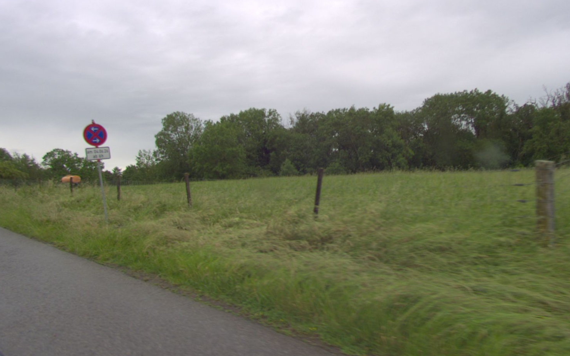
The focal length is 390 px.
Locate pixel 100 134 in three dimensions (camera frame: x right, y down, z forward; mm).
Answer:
(-4904, -1118, 10468)

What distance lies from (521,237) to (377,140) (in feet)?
249

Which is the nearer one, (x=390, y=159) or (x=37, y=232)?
(x=37, y=232)

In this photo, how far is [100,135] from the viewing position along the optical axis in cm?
1046

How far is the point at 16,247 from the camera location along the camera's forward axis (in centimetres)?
888

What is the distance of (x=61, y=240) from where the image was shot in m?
9.54

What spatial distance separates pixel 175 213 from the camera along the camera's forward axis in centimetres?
989

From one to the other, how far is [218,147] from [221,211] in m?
66.8

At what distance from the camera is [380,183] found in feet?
41.3

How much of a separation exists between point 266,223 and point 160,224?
8.10 ft

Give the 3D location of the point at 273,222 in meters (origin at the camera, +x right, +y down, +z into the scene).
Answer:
(-0.22, 0.83, 7.50)

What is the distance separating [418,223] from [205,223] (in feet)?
16.2

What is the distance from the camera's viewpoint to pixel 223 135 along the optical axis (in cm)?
7493

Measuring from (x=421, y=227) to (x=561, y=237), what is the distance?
181 centimetres

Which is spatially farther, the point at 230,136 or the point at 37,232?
the point at 230,136

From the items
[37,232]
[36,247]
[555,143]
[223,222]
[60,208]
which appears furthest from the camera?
[555,143]

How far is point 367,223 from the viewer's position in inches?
231

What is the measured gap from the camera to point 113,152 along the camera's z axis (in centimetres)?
1061

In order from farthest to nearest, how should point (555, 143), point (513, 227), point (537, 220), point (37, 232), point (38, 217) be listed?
point (555, 143) > point (38, 217) > point (37, 232) > point (513, 227) > point (537, 220)

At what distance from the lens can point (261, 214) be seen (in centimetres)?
812

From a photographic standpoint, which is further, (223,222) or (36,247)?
(36,247)

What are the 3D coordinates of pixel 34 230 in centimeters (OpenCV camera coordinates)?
(-702, 142, 1121)

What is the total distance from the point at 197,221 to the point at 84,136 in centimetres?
398
